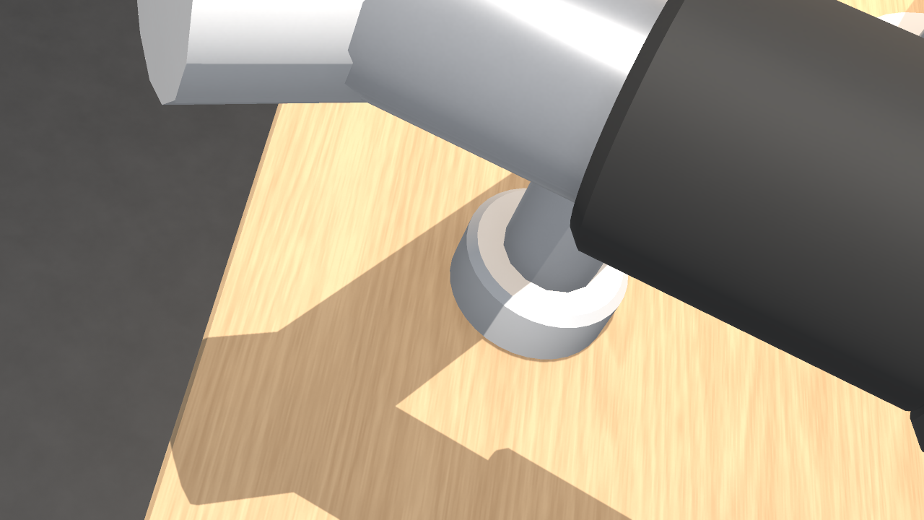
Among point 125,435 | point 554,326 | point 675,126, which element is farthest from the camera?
point 125,435

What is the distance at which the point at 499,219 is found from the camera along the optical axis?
1.955 feet

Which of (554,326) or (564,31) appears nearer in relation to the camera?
(564,31)

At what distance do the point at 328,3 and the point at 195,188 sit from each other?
151.1 centimetres

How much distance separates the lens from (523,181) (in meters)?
0.664

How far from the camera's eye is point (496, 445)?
0.565 meters

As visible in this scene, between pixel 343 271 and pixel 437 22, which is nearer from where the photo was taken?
pixel 437 22

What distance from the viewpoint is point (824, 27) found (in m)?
0.220

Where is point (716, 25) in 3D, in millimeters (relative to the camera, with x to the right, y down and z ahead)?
(43, -40, 218)

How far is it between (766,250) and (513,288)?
358mm

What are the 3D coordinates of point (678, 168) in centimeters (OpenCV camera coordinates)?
(3.7, -1.5, 21.7)

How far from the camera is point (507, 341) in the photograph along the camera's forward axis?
0.587m

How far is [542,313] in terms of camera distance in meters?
0.572

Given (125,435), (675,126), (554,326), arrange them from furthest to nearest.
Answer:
1. (125,435)
2. (554,326)
3. (675,126)

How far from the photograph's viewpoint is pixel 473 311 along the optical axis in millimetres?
589

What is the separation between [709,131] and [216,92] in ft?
0.305

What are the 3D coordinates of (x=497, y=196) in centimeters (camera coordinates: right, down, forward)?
(1.7, -3.0, 60.7)

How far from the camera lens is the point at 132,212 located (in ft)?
5.430

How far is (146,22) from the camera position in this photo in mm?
265

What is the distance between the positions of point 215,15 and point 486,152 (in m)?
0.057

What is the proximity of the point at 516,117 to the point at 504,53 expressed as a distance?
0.012 metres

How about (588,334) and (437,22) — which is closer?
(437,22)

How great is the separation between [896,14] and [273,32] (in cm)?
64.4
